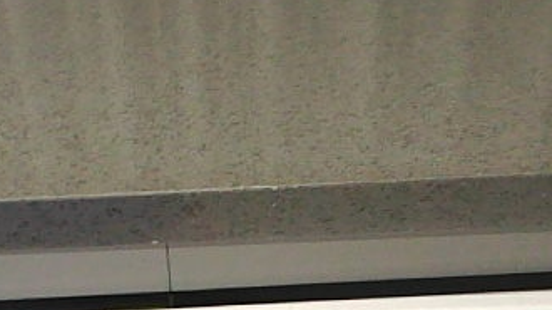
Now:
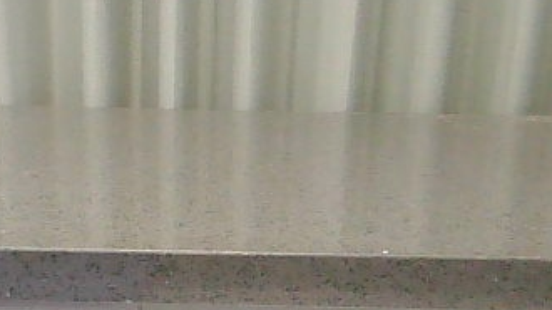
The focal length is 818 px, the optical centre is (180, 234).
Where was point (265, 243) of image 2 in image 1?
[294, 171]
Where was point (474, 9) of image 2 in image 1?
out of view
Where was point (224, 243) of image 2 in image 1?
[251, 175]
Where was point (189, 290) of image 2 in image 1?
[217, 227]
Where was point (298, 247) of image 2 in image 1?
[330, 173]
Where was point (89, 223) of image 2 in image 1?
[107, 153]
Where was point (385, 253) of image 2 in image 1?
[424, 177]
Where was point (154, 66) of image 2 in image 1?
out of view
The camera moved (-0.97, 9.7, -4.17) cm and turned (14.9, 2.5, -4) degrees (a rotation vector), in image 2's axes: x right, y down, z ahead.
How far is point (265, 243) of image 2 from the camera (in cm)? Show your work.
In image 1: (294, 171)
Lens distortion: small
Without the rotation = (294, 171) rotated by (-14.9, -2.5, 4) degrees = (256, 392)
Shift in y = 392 - 243 = 149 px
Pixels from centre = 392 - 234 = 158 px
Depth = (focal length * move down - pixels from centre * move ahead) / shift = (818 * 9.7 - 158 * (-4.17)) / 149 = (7934.6 - (-658.86)) / 149 = 8593.46 / 149 = 57.7 cm
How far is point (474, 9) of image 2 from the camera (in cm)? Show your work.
In image 1: out of view, so can't triangulate
Depth: about 104.6 cm
